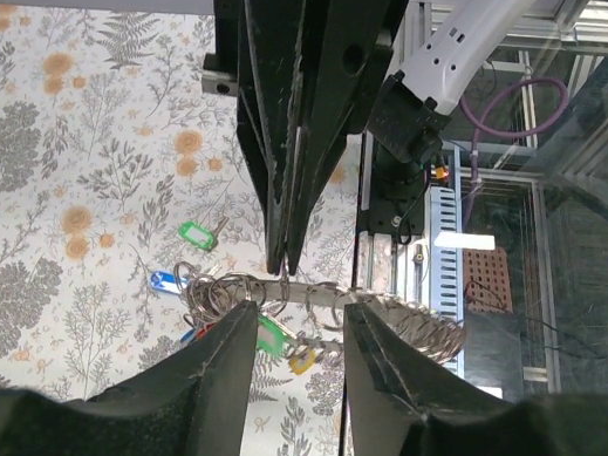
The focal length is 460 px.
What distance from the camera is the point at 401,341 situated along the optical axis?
0.338ft

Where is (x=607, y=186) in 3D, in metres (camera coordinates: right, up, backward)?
(0.405, 0.055, -0.601)

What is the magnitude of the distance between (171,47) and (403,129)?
0.43 metres

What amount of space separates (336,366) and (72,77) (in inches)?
22.94

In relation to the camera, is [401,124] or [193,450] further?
[401,124]

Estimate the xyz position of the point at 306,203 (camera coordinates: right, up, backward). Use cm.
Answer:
(0.1, 0.9, -16.6)

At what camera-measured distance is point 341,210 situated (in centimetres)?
59.7

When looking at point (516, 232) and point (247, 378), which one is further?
point (516, 232)

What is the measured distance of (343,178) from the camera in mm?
617

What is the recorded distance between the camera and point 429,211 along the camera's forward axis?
0.59m

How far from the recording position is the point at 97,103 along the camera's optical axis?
26.88 inches

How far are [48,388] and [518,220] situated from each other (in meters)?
0.61

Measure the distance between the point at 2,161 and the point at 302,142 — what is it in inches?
25.36

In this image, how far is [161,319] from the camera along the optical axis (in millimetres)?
541

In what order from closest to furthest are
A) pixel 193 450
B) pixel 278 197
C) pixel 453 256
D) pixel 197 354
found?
pixel 193 450 → pixel 197 354 → pixel 278 197 → pixel 453 256

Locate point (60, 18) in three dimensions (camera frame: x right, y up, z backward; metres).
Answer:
(-0.398, 0.342, -0.760)

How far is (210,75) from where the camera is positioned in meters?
0.21

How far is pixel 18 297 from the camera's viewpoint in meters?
0.56

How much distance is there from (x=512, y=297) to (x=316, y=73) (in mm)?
477

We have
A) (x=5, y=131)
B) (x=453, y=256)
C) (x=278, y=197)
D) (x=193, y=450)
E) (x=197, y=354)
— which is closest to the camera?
(x=193, y=450)

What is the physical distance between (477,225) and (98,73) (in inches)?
23.52

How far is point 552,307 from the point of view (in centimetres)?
53.4

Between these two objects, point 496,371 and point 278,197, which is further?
point 496,371
